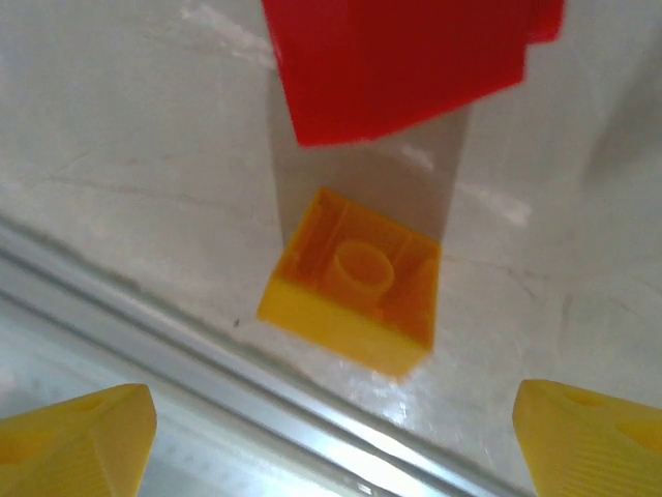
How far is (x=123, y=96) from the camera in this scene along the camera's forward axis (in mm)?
92

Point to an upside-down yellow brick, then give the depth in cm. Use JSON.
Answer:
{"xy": [352, 280], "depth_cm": 7.9}

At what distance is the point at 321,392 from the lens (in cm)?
14.9

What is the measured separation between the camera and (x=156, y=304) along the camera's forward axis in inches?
5.53

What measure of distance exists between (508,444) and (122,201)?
0.477 ft

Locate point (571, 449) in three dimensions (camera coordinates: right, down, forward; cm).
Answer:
(4.5, 3.6, 7.3)

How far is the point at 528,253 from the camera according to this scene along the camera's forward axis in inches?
3.54

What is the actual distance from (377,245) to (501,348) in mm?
49

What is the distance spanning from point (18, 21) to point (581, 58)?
0.112m

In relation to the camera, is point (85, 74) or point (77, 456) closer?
point (77, 456)

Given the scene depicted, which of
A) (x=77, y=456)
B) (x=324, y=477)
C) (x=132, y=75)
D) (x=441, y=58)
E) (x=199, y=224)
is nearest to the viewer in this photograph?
(x=441, y=58)

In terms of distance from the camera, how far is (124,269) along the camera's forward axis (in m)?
0.133

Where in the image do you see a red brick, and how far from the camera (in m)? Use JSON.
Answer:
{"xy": [403, 62], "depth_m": 0.045}

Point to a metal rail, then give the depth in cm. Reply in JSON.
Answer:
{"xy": [207, 383], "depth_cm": 16.6}

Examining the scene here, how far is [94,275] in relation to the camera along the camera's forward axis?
0.140 metres

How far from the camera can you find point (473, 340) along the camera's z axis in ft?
0.364

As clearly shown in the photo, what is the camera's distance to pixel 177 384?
0.569 ft

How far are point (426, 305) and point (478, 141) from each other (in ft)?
0.109

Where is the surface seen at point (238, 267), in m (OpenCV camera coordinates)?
(-0.025, 0.005, 0.118)

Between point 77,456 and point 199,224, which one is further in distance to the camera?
point 199,224
